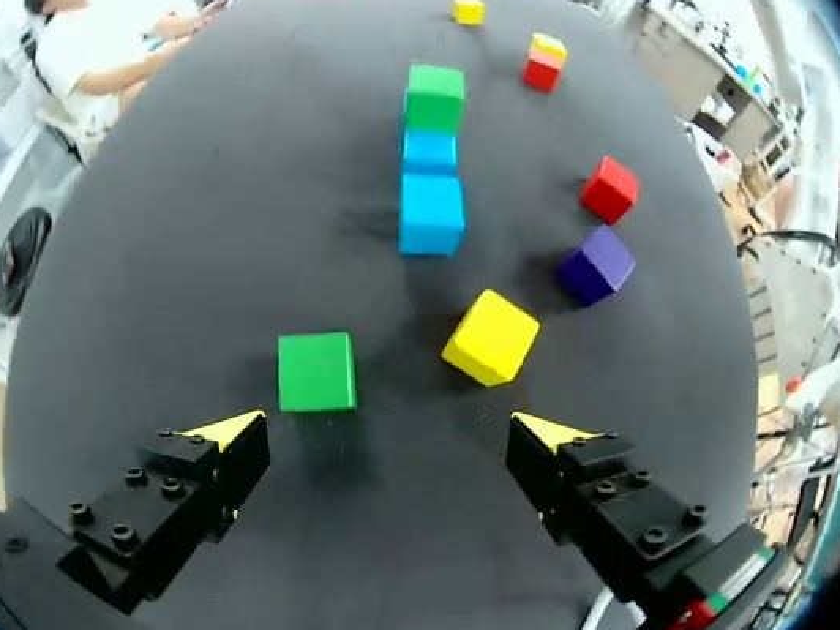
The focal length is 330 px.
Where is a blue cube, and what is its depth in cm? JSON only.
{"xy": [431, 221], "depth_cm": 15.6}
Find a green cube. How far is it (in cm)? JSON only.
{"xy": [316, 360], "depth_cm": 13.3}
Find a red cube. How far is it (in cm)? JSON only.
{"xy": [611, 190], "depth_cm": 17.4}
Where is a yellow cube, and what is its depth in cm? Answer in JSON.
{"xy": [491, 340], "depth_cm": 13.6}
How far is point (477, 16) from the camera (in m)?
0.286
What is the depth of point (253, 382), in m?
0.155
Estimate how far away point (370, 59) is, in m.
0.255
